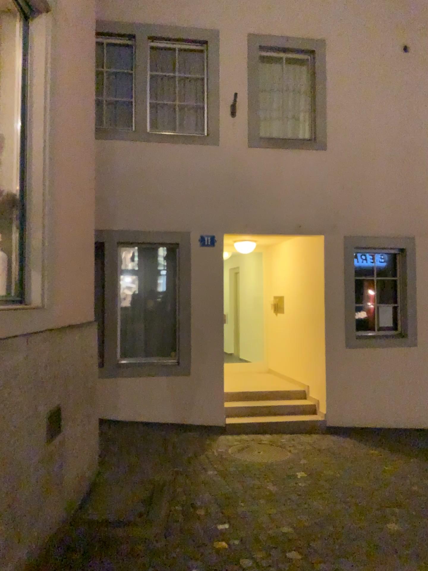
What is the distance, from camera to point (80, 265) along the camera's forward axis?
13.5ft

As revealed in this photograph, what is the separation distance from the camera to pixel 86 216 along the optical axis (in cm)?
435

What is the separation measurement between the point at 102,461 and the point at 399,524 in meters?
2.69

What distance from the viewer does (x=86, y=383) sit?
428cm

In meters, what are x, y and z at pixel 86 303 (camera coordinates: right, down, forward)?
(-1.14, 0.22, 4.31)

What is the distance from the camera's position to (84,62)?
13.5 feet

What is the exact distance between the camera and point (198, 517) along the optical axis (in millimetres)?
3521

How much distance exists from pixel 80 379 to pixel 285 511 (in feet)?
6.37

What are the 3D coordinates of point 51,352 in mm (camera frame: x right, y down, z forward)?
(-1076, 486, 3170)

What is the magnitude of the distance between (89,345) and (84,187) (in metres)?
1.45

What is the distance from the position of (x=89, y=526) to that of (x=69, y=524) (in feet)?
0.48

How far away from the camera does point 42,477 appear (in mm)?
2922

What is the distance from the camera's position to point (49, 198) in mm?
3213

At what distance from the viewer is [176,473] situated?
447 cm

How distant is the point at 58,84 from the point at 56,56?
0.22m

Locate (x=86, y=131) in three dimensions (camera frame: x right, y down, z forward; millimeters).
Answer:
(-1134, -1327, 4289)

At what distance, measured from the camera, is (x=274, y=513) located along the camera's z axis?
11.9 ft
